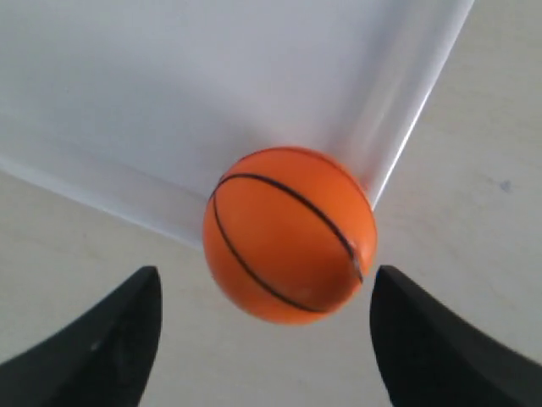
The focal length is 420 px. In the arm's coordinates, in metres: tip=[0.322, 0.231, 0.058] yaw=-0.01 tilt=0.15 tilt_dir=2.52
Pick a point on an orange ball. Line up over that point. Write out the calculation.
Orange ball: at (290, 228)
Going straight down, the gripper lands at: (269, 289)
Gap right in the picture ≈ 0.006 m
Gap up in the picture ≈ 0.018 m
Picture right, in the arm's axes = (cos(yaw), sin(yaw)) = (cos(-0.01), sin(-0.01)) = (1.000, -0.010)
Picture up, in the arm's axes = (-sin(yaw), cos(yaw)) = (0.010, 1.000)
Move = gap right · picture right + gap up · picture up = 0.006 · (1.000, -0.010) + 0.018 · (0.010, 1.000) = (0.006, 0.018) m
Goal = tip + move = (0.322, 0.231) + (0.006, 0.018) = (0.328, 0.249) m
Distance to move = √(0.006² + 0.018²) = 0.019 m
Lined up already (within 0.02 m)? 0.019 < 0.02, so yes
